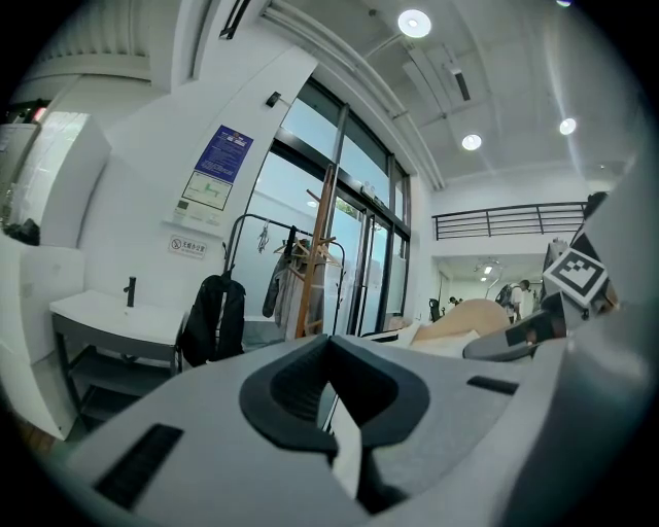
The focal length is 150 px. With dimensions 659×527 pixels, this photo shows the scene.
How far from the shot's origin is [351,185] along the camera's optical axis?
212.5 cm

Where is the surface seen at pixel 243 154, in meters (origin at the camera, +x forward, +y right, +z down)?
(0.969, -0.649, -0.814)

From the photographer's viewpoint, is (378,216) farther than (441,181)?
No

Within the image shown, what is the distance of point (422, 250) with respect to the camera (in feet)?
11.430

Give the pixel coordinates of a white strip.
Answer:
(348, 456)

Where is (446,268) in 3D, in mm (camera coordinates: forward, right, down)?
(4849, 4277, 265)

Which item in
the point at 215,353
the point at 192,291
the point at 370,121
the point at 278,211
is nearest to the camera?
the point at 215,353

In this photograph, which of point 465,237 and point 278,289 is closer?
point 278,289

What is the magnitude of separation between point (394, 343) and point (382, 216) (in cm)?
281.6

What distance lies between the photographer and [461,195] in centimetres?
376.6

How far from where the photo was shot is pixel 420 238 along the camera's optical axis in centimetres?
341.3

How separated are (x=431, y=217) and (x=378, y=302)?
3492 millimetres

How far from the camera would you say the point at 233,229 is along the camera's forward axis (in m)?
0.966

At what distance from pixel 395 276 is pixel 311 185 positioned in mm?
2461

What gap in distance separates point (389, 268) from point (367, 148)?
2.458 metres

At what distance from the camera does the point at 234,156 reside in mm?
925

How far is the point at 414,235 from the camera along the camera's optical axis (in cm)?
351.9

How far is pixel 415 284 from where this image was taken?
3.282 metres
